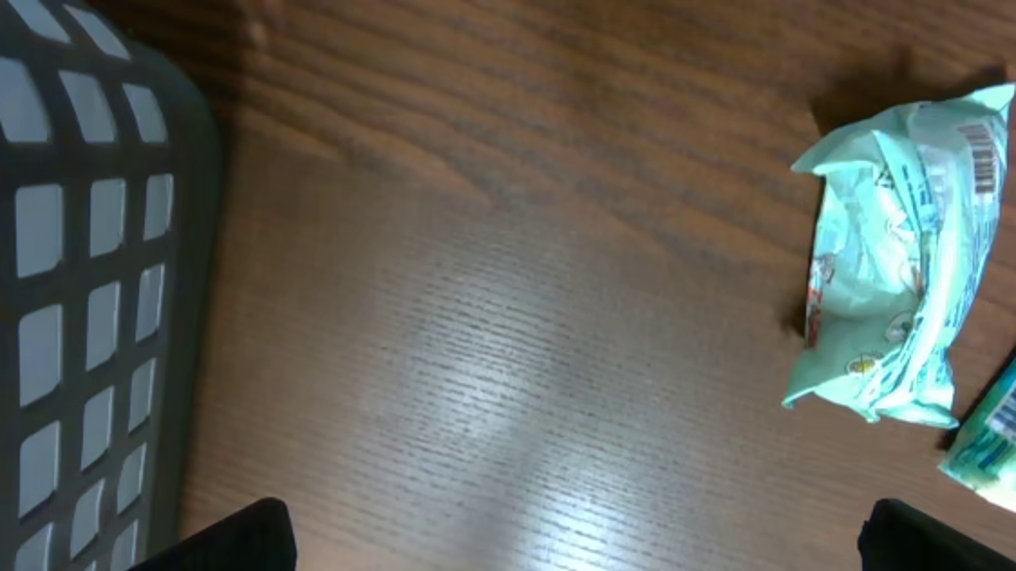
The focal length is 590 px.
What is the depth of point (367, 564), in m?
0.29
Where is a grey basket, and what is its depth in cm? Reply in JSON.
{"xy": [105, 152], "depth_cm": 15.9}
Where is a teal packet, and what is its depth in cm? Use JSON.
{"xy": [913, 163], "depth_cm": 18.2}
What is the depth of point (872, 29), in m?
0.21
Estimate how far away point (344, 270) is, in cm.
24.7
